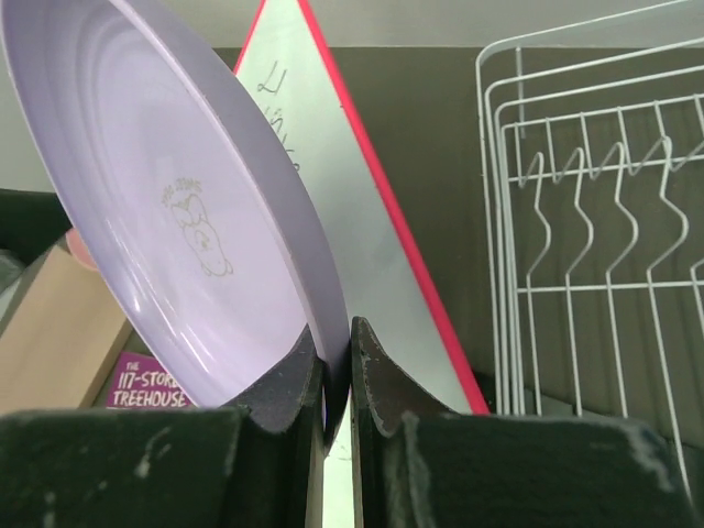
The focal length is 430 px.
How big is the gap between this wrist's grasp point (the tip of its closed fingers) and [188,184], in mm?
85

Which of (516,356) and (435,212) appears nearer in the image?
(516,356)

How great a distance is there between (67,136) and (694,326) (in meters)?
0.43

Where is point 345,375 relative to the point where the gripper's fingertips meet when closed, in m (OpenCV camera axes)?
(0.002, 0.003, -0.056)

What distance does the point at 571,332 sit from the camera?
1.181ft

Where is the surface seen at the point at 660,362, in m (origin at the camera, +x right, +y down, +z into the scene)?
(0.242, 0.074, 0.334)

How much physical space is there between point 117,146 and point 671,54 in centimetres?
48.4

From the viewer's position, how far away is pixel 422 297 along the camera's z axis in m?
0.22

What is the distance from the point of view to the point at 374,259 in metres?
0.25

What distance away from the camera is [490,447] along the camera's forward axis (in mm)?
31

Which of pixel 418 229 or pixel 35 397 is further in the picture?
pixel 35 397

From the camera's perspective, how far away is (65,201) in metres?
0.21

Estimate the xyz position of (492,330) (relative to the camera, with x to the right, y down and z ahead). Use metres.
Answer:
(0.126, 0.057, 0.388)

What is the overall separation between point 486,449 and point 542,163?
17.09 inches

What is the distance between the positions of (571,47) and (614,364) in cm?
32.7

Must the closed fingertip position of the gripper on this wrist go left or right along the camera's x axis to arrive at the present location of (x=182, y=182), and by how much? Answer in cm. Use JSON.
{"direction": "left", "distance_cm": 6.6}

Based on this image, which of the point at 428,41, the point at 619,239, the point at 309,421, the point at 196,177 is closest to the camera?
the point at 309,421

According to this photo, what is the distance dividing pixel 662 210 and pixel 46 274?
753mm

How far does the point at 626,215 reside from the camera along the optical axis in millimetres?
372

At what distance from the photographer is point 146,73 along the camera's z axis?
0.15m

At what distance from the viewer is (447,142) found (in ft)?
1.53

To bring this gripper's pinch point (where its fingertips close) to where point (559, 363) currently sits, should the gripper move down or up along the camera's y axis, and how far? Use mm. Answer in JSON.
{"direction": "down", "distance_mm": 60}

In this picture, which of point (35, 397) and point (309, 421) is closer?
point (309, 421)

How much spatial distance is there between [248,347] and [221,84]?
13.1 cm

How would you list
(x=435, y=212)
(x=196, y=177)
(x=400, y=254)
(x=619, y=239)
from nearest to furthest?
(x=196, y=177) → (x=400, y=254) → (x=619, y=239) → (x=435, y=212)

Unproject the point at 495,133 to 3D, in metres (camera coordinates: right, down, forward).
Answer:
(0.150, -0.140, 0.448)

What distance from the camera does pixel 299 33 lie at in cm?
31.5
